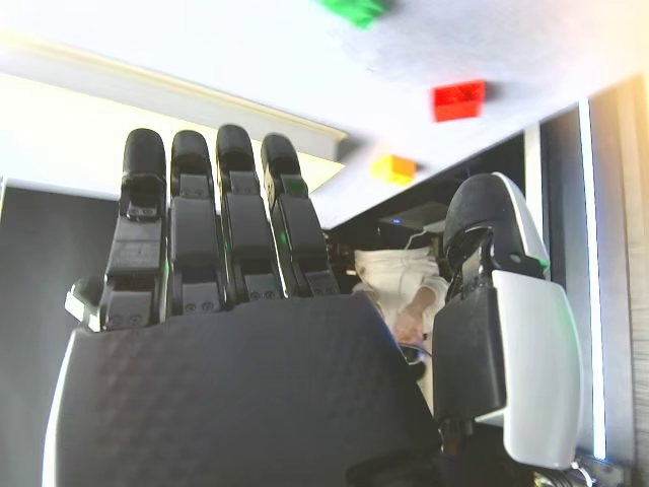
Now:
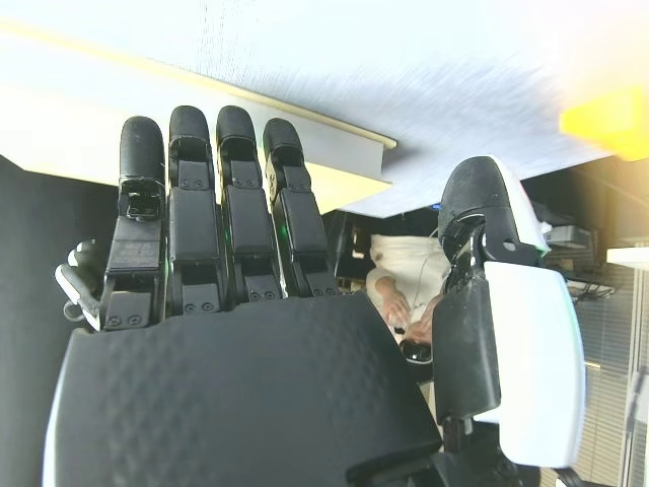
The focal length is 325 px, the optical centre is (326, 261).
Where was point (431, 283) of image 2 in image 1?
[408, 294]
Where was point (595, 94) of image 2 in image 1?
[378, 147]
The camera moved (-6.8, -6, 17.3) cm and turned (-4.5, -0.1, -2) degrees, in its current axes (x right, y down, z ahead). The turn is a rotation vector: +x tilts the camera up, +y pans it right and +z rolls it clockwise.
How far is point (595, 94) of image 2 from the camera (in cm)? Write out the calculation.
Same point in image 1: (378, 147)
Lens distortion: too large to triangulate
Depth ~ 14.2 cm
